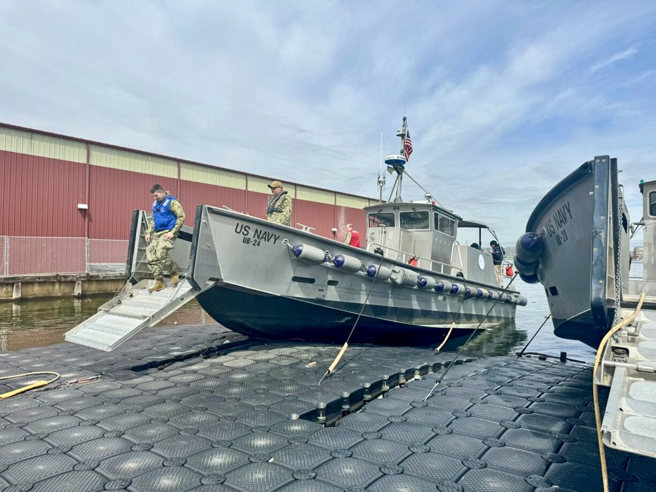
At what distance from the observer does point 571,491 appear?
222 centimetres

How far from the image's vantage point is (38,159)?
1625 centimetres

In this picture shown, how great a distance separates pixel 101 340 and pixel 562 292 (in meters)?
5.18

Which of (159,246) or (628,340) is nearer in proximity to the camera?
(628,340)

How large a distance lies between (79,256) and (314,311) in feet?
45.0

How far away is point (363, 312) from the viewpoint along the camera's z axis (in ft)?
22.1

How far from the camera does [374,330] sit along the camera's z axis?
287 inches

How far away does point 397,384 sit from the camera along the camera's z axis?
4.43 metres

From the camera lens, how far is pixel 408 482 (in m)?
2.32

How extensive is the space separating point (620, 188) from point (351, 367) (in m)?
3.39

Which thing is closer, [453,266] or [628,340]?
[628,340]

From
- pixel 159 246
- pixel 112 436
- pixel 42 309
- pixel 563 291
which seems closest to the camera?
pixel 112 436

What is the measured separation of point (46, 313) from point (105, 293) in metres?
4.36

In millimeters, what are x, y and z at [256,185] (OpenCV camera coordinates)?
(-4013, -3390, 23000)

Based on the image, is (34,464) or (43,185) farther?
(43,185)

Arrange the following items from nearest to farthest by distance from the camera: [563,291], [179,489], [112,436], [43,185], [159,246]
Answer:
1. [179,489]
2. [112,436]
3. [563,291]
4. [159,246]
5. [43,185]

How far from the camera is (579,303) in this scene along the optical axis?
13.6ft

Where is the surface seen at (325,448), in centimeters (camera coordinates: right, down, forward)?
(-2, 134, 273)

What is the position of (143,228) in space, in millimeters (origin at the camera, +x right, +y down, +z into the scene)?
(-2825, -267, 6320)

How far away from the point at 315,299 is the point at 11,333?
7327 mm

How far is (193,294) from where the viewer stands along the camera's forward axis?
4859 millimetres

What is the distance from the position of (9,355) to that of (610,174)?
279 inches

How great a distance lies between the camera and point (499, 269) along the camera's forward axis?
12.3 meters
